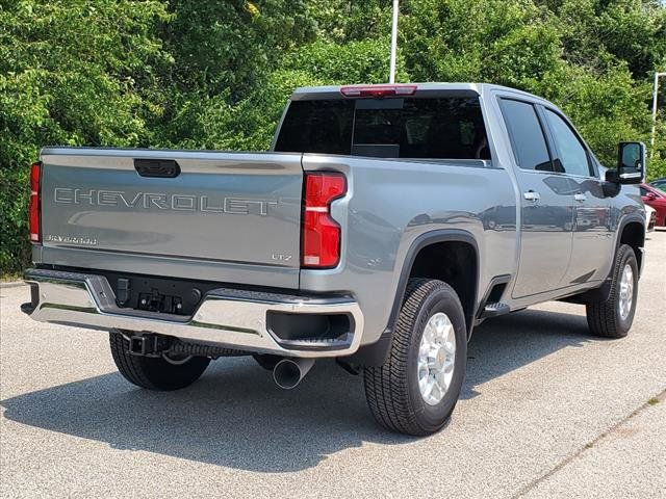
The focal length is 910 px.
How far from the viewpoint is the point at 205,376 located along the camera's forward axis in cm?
638

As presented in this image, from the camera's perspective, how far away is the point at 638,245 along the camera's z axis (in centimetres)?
847

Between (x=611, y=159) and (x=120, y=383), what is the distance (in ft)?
80.3

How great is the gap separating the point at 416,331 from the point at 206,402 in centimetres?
164

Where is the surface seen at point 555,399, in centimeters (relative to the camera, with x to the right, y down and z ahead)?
(143, 97, 586)

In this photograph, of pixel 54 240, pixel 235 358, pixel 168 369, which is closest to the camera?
pixel 54 240

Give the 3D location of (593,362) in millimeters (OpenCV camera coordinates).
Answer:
(2019, 875, 7062)

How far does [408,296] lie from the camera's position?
4824 mm

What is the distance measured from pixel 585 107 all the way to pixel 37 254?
2500 cm

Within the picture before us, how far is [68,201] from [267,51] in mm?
11998

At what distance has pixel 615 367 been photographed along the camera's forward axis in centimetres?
688

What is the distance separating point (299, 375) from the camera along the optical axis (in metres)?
4.46

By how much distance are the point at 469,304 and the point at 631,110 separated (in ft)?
87.7

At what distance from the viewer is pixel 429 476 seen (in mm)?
4395

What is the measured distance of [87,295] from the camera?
464cm

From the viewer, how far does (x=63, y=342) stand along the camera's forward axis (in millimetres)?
7457

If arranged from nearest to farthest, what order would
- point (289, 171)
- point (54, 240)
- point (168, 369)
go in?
point (289, 171), point (54, 240), point (168, 369)

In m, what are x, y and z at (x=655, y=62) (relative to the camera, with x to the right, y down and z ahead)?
(15.77, -9.14, 44.62)

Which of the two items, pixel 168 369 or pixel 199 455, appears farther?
pixel 168 369

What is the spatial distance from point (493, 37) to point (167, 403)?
2253 cm

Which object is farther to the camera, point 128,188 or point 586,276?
point 586,276

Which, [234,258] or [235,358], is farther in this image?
[235,358]

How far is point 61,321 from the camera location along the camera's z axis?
188 inches
